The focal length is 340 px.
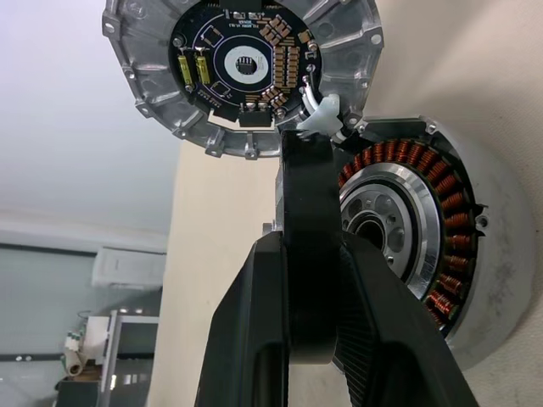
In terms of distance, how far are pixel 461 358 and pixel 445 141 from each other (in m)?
0.062

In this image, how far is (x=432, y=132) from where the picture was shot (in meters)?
0.101

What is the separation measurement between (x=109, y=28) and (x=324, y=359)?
117 mm

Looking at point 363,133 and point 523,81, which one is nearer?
point 523,81

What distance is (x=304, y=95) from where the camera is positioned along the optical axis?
126 millimetres

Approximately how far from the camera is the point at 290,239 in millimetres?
80

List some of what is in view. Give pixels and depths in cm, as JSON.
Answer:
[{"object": "housing", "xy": [406, 216], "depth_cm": 10.9}]

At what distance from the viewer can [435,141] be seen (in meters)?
0.104

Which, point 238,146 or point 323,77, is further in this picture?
point 238,146

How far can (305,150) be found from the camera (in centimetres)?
9.7

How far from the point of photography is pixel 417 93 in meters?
0.141

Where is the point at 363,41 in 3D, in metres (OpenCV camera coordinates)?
(0.030, -0.051, 0.104)

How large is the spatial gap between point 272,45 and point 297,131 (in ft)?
0.104

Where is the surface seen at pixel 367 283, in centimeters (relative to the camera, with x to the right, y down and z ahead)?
(2.0, 1.6, 6.7)

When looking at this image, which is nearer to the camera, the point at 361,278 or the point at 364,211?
the point at 361,278

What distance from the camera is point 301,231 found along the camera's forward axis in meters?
0.080

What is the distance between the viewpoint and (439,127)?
0.322ft
